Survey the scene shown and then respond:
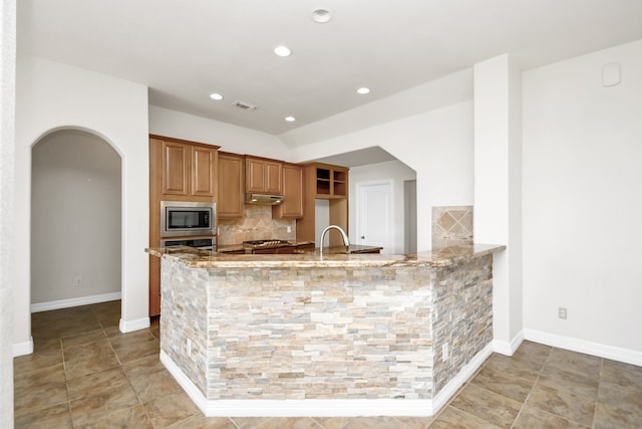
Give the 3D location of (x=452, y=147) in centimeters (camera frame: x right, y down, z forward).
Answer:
(165, -84, 398)

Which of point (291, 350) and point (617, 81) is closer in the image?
point (291, 350)

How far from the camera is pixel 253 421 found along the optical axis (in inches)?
80.1

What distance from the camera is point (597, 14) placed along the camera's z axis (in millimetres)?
2408

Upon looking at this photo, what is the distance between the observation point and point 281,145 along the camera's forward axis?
6.08 meters

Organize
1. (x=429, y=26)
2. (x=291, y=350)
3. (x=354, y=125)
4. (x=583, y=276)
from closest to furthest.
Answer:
(x=291, y=350) → (x=429, y=26) → (x=583, y=276) → (x=354, y=125)

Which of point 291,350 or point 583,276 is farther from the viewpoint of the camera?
point 583,276

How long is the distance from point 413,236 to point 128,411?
493cm

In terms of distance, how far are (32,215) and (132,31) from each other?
319 centimetres

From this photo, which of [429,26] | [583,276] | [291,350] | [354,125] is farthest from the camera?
[354,125]

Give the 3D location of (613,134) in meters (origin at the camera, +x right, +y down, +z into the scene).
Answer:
(2.64, -0.72, 2.87)

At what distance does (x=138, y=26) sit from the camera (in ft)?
8.46

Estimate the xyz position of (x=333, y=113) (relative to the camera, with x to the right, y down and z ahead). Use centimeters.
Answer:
(18, -149, 466)

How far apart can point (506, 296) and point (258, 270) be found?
237cm

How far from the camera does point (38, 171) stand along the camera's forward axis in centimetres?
433

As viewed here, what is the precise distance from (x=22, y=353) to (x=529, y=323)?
4999mm

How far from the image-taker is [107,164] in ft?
16.1

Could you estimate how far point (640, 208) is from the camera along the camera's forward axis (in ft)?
9.05

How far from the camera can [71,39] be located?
9.09ft

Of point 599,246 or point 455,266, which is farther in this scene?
point 599,246

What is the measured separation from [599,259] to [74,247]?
21.0ft

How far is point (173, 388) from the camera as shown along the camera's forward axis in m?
2.42

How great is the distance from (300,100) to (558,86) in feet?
9.29
